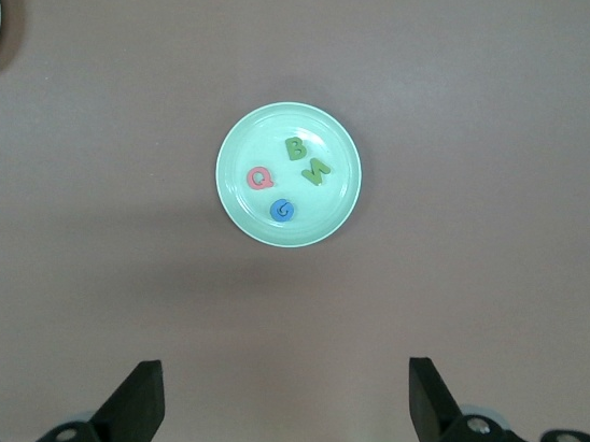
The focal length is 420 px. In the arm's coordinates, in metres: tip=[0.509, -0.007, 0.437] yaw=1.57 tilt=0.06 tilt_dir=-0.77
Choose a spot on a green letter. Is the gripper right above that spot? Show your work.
Green letter: pixel (319, 169)
Going straight down, the gripper lands at: (315, 208)
Error right in the picture ≈ 0.006 m
Error up in the picture ≈ 0.056 m
Picture right, in the arm's axes = (cos(yaw), sin(yaw)) = (cos(1.57), sin(1.57)) = (0.001, 1.000)
Picture up, in the arm's axes = (-sin(yaw), cos(yaw)) = (-1.000, 0.001)
Move = error right × picture right + error up × picture up = 0.006 × (0.001, 1.000) + 0.056 × (-1.000, 0.001) = (-0.056, 0.006) m
New position = tip + move = (0.509, -0.007) + (-0.056, 0.006) = (0.453, -0.001) m
Length of the move = √((-0.056)² + 0.006²) = 0.056 m
Lined up (within 0.02 m)? 0.056 ≥ 0.02, so no
